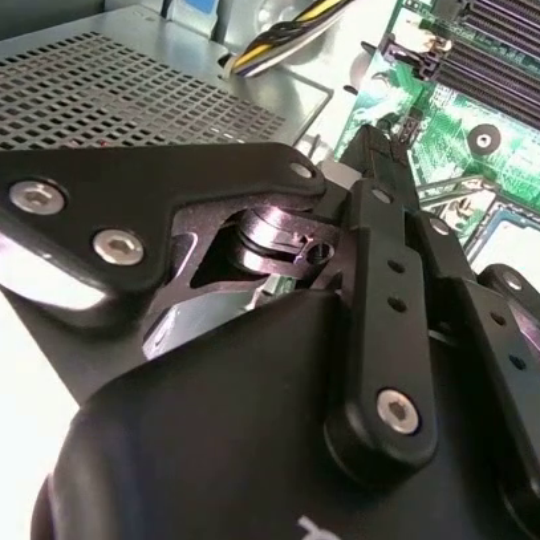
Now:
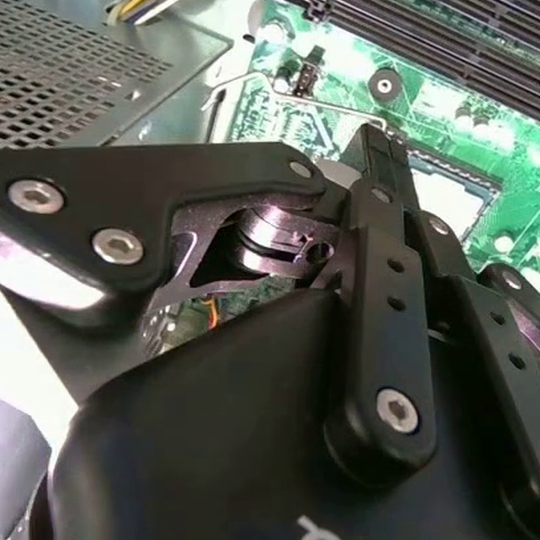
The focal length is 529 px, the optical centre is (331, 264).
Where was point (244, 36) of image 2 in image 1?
[345, 87]
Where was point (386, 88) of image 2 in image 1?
[485, 142]
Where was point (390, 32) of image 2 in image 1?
[496, 90]
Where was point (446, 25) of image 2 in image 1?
out of view
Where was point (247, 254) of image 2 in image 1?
moved
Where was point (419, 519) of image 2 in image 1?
on the gripper
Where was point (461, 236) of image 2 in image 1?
out of view
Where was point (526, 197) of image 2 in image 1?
out of view
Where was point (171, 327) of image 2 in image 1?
hidden
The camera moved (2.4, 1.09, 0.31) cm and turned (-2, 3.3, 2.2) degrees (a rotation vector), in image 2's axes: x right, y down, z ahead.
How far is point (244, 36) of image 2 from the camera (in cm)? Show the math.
Match in image 1: (345, 87)
Lens distortion: small
Without the rotation = (345, 87) rotated by (2, -3.3, -2.2) degrees = (307, 66)
Parallax in x = 307 - 244 = 63 px
Pixels from centre = 307 - 331 = -24 px
Depth = (focal length * move right - pixels from centre * move ahead) / parallax = (529 * 2.4 - (-24) * 0.31) / 63 = (1269.6 - (-7.44)) / 63 = 1277.04 / 63 = 20.3 cm
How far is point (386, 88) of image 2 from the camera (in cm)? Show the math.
Match in image 1: (485, 142)
Lens distortion: small
Without the rotation = (485, 142) rotated by (2, -3.3, -2.2) degrees = (449, 119)
Parallax in x = 449 - 386 = 63 px
Pixels from centre = 449 - 331 = 118 px
Depth = (focal length * move right - pixels from centre * move ahead) / parallax = (529 * 2.4 - 118 * 0.31) / 63 = (1269.6 - 36.58) / 63 = 1233.02 / 63 = 19.6 cm
